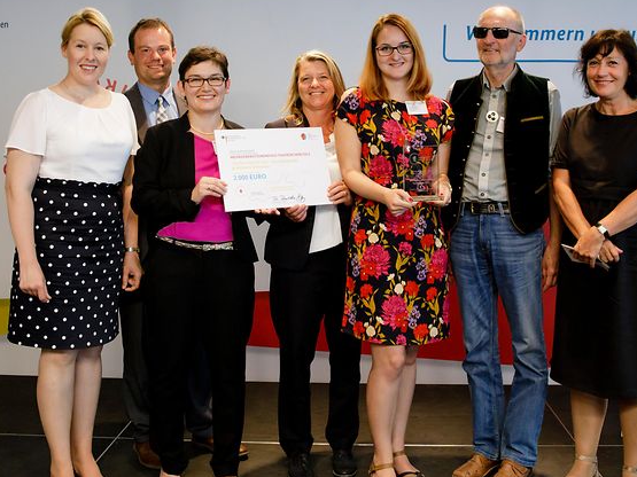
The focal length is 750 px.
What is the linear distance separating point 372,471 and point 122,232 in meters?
1.33

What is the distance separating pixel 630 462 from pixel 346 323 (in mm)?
1182

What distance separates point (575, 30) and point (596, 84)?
2042 millimetres

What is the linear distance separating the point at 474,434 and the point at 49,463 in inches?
71.9

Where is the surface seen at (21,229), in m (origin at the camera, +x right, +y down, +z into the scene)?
(-1.01, -0.03, 2.55)

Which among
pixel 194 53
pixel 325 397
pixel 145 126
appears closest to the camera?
pixel 194 53

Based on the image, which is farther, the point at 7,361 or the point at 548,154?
the point at 7,361

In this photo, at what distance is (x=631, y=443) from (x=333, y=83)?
5.91 ft

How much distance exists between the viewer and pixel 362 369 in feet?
15.8

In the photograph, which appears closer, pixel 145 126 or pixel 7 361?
pixel 145 126

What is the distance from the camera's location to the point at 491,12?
2842 millimetres

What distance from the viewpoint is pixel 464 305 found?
2.99m

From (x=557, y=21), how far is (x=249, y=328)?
2.96 meters

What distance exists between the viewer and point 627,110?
2.73 meters

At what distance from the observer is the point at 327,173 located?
2773mm

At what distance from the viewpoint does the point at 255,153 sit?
8.83 ft

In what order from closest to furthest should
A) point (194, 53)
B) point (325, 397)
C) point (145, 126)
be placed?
point (194, 53) → point (145, 126) → point (325, 397)

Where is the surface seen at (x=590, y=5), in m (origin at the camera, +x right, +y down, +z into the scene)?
(1.68, -1.44, 4.57)

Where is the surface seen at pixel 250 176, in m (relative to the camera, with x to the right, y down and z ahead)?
(-0.24, -0.22, 2.67)

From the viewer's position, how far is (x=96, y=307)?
270cm

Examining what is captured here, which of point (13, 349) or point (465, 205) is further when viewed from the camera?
point (13, 349)

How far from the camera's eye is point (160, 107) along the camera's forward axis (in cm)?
343

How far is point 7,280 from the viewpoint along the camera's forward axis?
4740 mm
